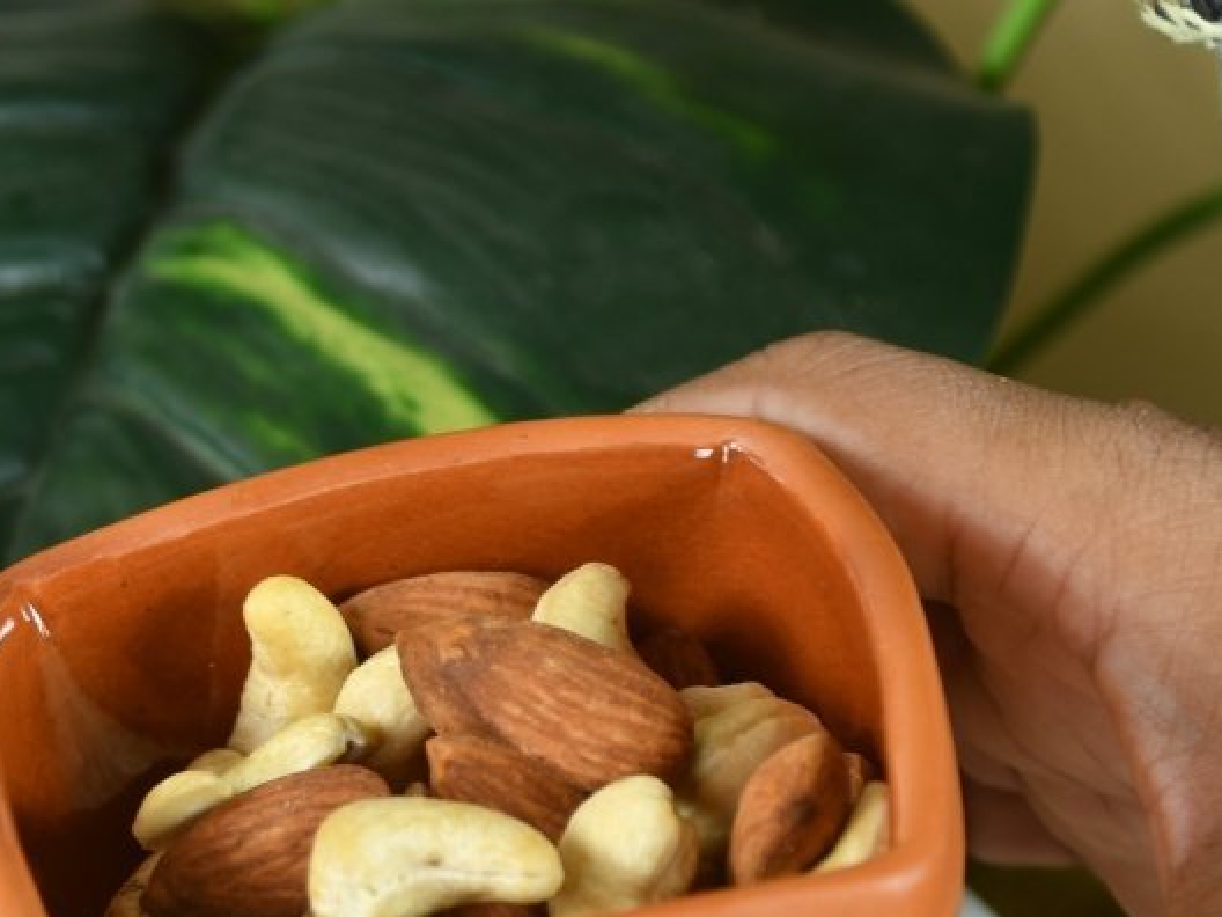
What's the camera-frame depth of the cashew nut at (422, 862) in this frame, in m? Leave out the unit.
0.326
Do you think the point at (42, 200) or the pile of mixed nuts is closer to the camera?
pile of mixed nuts
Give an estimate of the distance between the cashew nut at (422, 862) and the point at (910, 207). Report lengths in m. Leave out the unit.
0.168
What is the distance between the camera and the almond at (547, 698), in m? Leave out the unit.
0.339
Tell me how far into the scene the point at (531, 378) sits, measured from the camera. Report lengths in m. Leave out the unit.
0.443
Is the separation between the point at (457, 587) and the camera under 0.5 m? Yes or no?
yes
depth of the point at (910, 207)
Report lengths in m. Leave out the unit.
0.467
